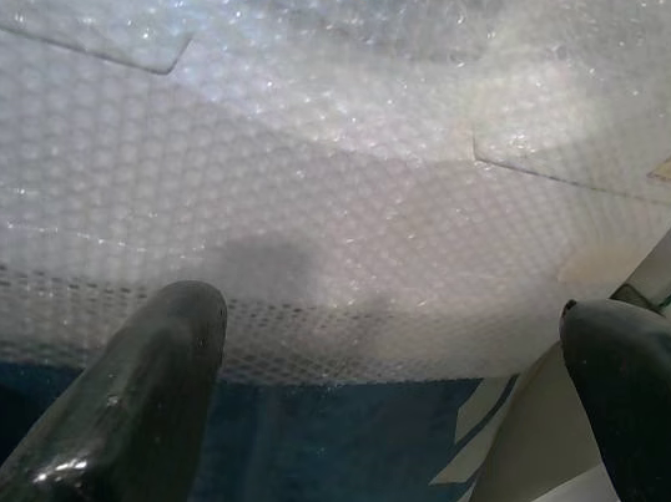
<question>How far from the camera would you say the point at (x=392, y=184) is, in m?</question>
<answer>0.238 m</answer>
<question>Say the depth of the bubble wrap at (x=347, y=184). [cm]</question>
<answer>23.1 cm</answer>
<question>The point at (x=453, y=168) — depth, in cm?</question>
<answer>24.5 cm</answer>
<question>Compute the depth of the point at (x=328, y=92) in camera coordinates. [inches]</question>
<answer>8.1 in</answer>
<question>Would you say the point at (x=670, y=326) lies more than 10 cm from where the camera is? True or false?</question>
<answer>false</answer>
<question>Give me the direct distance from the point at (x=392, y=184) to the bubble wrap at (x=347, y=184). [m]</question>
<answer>0.023 m</answer>
